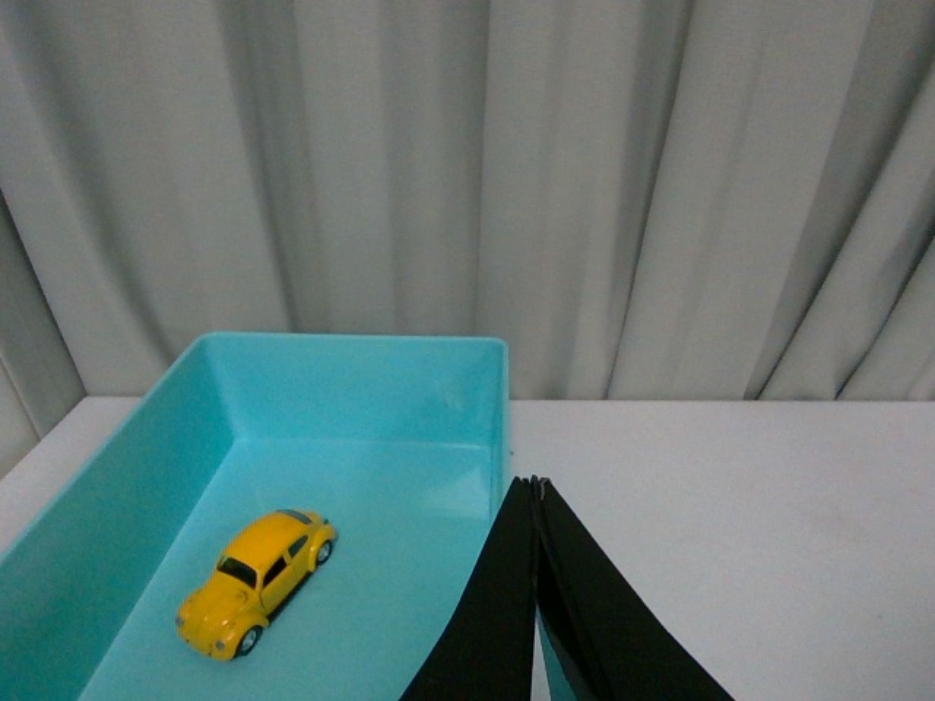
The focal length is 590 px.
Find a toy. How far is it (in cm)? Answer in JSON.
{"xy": [287, 544], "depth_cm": 35.6}
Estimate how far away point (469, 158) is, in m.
0.433
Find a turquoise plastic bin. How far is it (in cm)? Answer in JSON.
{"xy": [374, 431], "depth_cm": 48.8}
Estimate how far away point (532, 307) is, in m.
0.497
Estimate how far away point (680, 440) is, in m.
0.507
